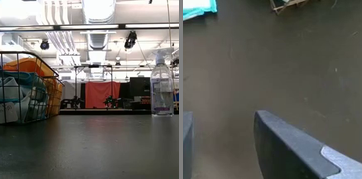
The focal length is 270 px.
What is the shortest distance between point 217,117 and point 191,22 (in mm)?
114

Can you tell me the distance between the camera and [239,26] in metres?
0.308

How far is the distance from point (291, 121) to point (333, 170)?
0.237 metres

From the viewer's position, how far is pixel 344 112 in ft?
1.028

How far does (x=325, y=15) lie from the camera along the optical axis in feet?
1.062

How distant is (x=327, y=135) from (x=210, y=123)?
4.90 inches

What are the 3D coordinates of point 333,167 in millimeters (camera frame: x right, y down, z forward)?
(14, 18, 69)

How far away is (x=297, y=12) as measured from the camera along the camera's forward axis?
0.320 m

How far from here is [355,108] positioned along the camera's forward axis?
316 millimetres

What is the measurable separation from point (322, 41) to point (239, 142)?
14.5 cm

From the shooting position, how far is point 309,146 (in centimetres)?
8.0

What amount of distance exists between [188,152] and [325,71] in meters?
0.249

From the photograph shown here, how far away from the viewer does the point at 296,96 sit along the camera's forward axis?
30.8 centimetres

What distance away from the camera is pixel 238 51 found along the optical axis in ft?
1.000

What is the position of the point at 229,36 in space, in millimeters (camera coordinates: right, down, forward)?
(-49, -61, 305)

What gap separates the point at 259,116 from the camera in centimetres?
10.1

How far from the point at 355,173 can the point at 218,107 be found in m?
0.239

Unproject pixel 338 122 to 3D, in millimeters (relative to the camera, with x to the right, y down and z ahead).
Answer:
(67, 34, 311)
